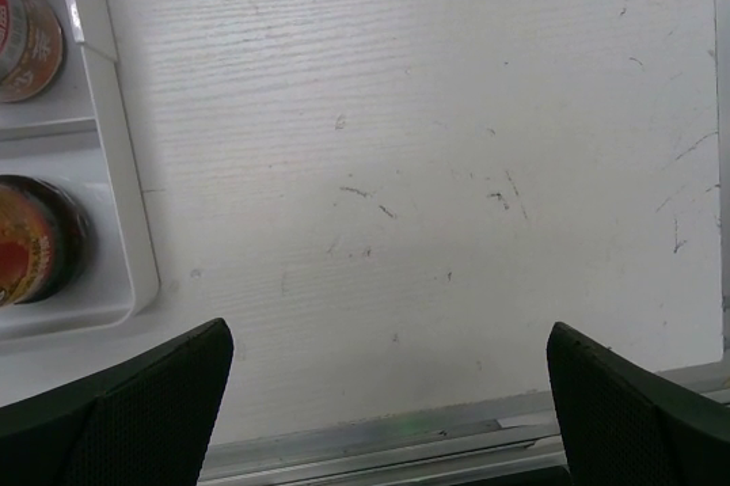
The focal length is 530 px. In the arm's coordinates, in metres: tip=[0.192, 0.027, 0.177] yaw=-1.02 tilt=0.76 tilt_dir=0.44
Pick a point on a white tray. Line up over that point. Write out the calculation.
White tray: pixel (64, 137)
Going straight down, the gripper lands at: (368, 264)
Gap right in the image ≈ -0.164 m
Gap up in the image ≈ 0.070 m
Image right, in the arm's axes = (cos(yaw), sin(yaw)) = (cos(-1.02), sin(-1.02)) = (0.523, -0.852)
Image up, in the arm's axes = (-sin(yaw), cos(yaw)) = (0.852, 0.523)
Move = gap right × image right + gap up × image up = -0.164 × (0.523, -0.852) + 0.070 × (0.852, 0.523) = (-0.026, 0.176) m
New position = tip + move = (0.192, 0.027) + (-0.026, 0.176) = (0.166, 0.203) m
Distance to move = √((-0.026)² + 0.176²) = 0.178 m
Lined up to begin with (within 0.02 m)? 0.178 ≥ 0.02, so no
